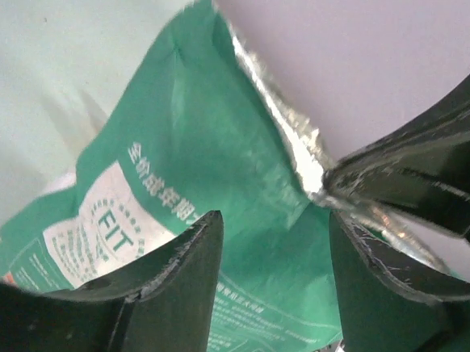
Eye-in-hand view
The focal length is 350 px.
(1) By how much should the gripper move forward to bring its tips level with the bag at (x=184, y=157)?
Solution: About 21 millimeters.
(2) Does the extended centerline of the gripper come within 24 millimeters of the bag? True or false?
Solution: False.
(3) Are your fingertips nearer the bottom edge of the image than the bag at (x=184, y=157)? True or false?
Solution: True.
